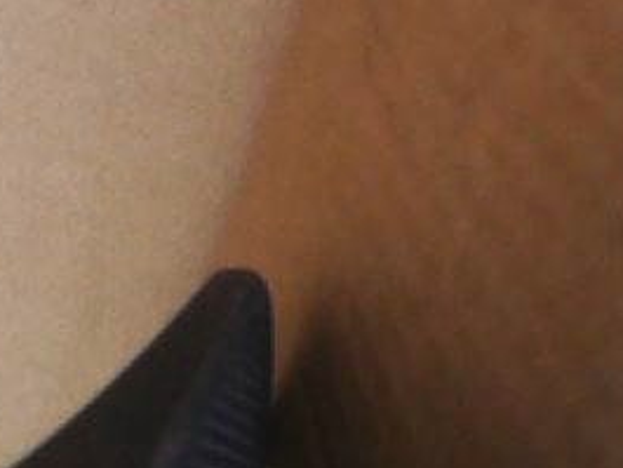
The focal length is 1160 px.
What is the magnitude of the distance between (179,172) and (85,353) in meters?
0.034

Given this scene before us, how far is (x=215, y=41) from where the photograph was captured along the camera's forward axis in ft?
0.564

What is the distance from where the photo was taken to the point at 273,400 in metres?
0.129

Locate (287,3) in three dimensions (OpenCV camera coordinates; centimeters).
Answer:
(-0.4, -3.3, 16.8)

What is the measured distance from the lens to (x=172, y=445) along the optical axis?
0.291 ft

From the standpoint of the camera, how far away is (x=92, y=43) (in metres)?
0.175

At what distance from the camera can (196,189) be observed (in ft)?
0.589

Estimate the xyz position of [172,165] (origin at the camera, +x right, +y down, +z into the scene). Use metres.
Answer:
(-0.021, -0.010, 0.179)

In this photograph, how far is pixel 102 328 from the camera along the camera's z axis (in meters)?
0.189

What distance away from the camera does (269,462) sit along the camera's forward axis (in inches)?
5.35

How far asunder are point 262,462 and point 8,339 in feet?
0.273

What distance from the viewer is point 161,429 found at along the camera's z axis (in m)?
0.091

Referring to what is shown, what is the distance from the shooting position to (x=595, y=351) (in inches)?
3.21

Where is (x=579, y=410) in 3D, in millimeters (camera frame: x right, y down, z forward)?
(19, 12, 82)

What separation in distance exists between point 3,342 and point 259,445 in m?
0.086
